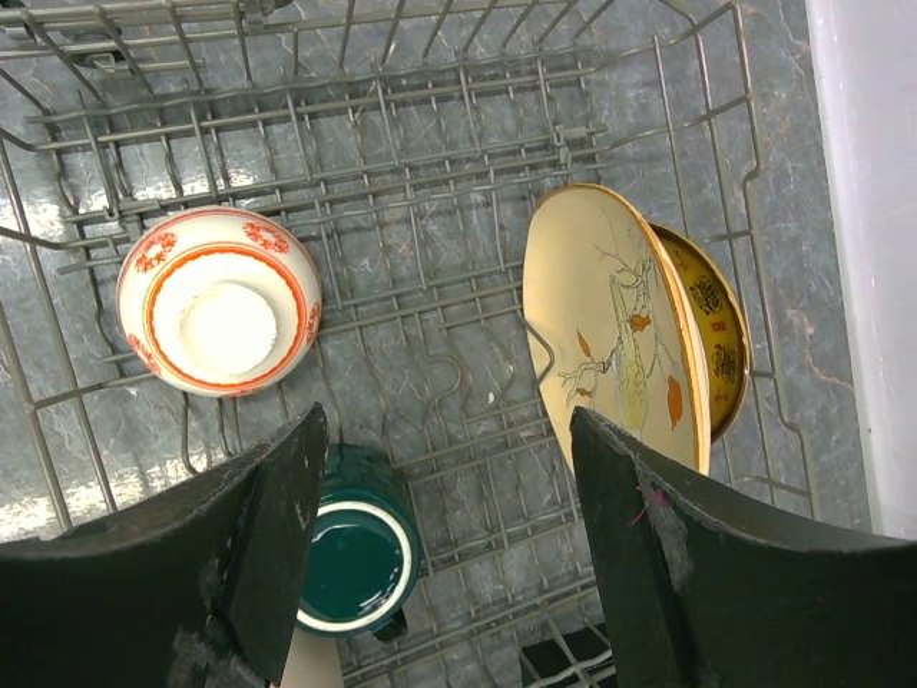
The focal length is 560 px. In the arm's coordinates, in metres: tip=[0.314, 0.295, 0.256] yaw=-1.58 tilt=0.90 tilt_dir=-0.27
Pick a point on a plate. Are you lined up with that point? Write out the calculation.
Plate: at (718, 316)
Going straight down, the gripper lands at: (342, 375)
Gap right in the picture ~ 0.195 m
Gap up in the picture ~ 0.036 m
Picture right, in the arm's axes = (cos(yaw), sin(yaw)) = (cos(-1.58), sin(-1.58)) = (-0.009, -1.000)
Picture up, in the arm's axes = (-sin(yaw), cos(yaw)) = (1.000, -0.009)
Move = gap right * picture right + gap up * picture up = 0.195 * (-0.009, -1.000) + 0.036 * (1.000, -0.009) = (0.034, -0.195) m
Goal = tip + move = (0.314, 0.295) + (0.034, -0.195) = (0.348, 0.100) m
Length of the move = sqrt(0.034**2 + (-0.195)**2) = 0.198 m
Lined up (within 0.02 m)? 0.198 >= 0.02, so no
